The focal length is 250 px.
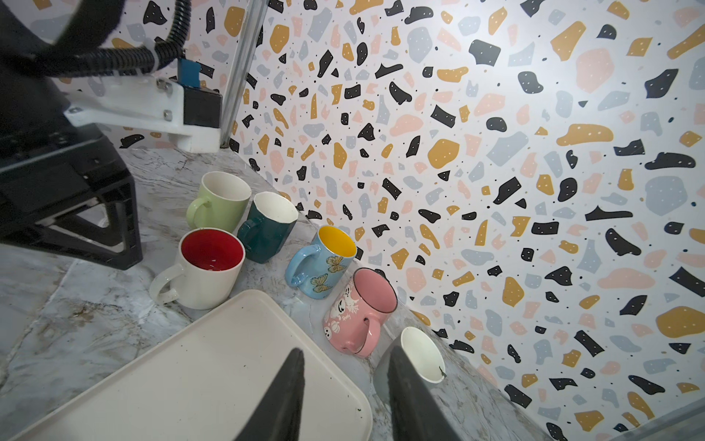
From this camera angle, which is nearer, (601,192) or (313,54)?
(601,192)

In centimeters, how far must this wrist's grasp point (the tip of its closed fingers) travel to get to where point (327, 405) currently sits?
32.3

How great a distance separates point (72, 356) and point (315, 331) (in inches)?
11.61

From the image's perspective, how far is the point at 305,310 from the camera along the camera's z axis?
1.490 feet

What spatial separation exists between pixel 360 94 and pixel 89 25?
1.722 ft

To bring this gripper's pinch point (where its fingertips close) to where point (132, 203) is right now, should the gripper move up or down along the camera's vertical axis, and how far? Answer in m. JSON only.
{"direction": "up", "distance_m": 0.060}

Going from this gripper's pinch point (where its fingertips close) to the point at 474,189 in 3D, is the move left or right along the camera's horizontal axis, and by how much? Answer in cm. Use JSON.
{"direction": "right", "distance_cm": 27.7}

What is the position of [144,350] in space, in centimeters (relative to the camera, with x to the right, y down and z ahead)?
(-24.0, 14.7, 29.3)

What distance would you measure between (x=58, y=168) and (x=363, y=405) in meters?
0.41

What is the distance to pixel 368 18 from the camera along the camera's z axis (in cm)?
55.1

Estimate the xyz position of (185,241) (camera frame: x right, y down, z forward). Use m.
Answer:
(-0.224, 0.031, 0.343)

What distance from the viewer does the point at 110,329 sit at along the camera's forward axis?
291mm

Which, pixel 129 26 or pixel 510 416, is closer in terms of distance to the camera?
pixel 129 26

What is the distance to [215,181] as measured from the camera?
0.45 meters

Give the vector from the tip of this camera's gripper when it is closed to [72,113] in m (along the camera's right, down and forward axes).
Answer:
(-0.155, -0.106, 0.047)

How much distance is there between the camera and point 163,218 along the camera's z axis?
1.475 feet

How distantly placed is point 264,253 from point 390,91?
430 mm

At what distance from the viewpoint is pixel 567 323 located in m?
0.51

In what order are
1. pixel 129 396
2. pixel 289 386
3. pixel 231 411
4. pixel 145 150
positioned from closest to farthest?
pixel 289 386
pixel 129 396
pixel 231 411
pixel 145 150

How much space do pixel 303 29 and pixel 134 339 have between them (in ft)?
2.21

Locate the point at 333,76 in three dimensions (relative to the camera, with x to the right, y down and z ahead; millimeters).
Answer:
(-32, -327, 610)

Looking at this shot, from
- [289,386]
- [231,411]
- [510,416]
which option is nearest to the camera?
[289,386]

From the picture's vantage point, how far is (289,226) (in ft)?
1.44

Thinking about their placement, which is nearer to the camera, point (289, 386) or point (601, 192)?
point (289, 386)

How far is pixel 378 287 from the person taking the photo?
0.44 meters

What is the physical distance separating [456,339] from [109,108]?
71.6cm

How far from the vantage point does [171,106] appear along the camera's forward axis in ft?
0.60
